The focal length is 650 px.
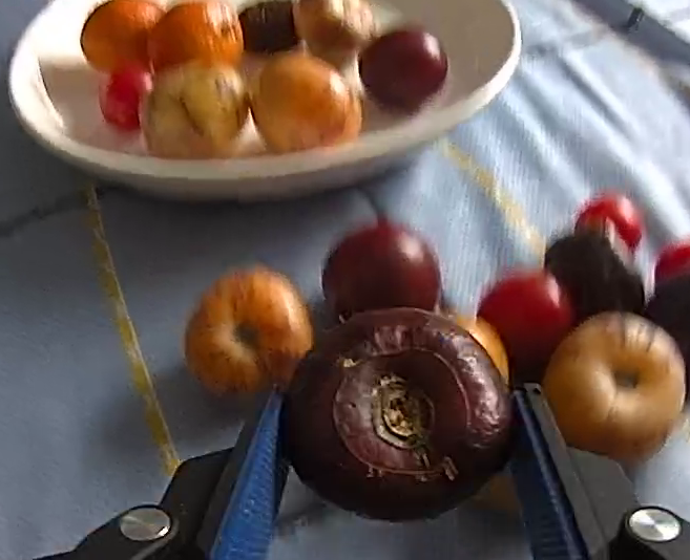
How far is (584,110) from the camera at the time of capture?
30.5cm

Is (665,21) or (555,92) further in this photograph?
(665,21)

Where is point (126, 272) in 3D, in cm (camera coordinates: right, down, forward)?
(-8.3, -0.2, 23.7)

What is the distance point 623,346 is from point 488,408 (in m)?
0.085

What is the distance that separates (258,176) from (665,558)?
0.180 meters

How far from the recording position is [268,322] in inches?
7.45

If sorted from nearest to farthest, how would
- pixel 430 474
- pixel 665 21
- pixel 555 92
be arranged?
1. pixel 430 474
2. pixel 555 92
3. pixel 665 21

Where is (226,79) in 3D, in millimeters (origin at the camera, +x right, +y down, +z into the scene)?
(-47, -77, 238)

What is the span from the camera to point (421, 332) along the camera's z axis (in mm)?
119

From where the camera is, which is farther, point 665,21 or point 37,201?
point 665,21

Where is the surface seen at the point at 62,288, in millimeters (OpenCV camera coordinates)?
(-109, 4, 232)

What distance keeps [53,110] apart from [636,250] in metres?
0.261

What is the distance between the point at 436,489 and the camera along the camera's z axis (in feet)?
0.350

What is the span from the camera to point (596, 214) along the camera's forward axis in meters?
0.228

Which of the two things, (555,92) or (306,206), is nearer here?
(306,206)

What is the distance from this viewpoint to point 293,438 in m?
0.113

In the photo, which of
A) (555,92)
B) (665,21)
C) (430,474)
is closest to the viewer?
(430,474)

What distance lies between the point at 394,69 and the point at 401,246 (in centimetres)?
10.3

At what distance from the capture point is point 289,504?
0.181 m

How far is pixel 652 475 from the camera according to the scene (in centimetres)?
17.9

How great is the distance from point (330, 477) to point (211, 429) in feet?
0.320

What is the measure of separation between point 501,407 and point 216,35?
0.737 ft

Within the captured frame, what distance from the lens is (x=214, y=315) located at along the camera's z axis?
7.49 inches
